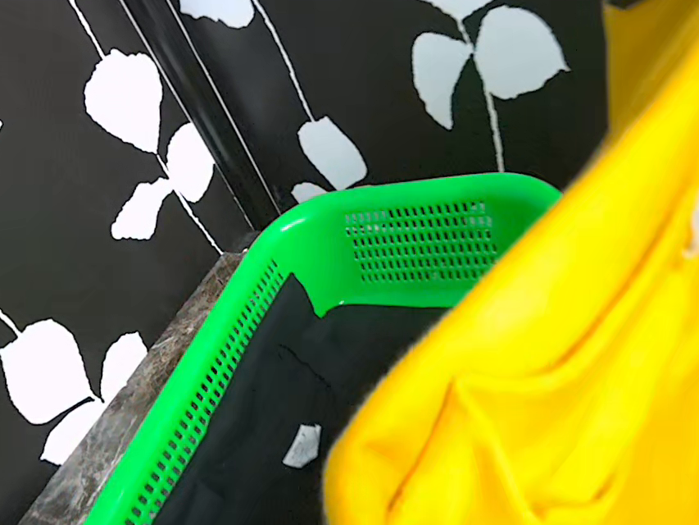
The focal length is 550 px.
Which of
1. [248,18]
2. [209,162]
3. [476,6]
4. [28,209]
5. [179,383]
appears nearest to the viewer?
[179,383]

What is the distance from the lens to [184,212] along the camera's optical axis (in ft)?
2.085

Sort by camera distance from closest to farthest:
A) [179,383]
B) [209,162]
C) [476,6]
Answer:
1. [179,383]
2. [476,6]
3. [209,162]

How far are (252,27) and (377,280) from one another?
10.73 inches

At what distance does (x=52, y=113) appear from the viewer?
1.693 feet

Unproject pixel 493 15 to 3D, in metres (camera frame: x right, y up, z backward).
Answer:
(0.118, 0.187, -0.442)

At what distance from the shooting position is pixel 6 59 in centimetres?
48.5

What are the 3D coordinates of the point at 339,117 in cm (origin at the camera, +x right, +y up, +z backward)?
(-0.9, 14.1, -57.8)

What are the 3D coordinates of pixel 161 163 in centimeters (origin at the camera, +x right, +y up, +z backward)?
(-20.1, 10.0, -60.9)

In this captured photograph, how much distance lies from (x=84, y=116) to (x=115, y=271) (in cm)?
14.3

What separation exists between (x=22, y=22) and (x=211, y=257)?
0.282 m

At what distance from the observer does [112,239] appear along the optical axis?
22.27 inches

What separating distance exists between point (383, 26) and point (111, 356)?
402 mm

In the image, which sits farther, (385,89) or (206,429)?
(385,89)

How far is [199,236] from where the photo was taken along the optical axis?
2.142ft

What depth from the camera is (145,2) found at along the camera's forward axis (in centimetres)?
56.6

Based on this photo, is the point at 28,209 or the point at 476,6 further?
the point at 28,209

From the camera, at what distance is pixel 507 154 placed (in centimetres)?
51.1

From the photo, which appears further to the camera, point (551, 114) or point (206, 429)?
point (551, 114)

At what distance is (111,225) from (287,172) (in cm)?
20.0

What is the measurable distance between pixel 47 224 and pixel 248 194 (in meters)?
0.236

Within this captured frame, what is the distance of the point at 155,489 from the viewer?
0.366 metres

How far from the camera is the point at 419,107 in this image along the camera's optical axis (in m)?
0.528
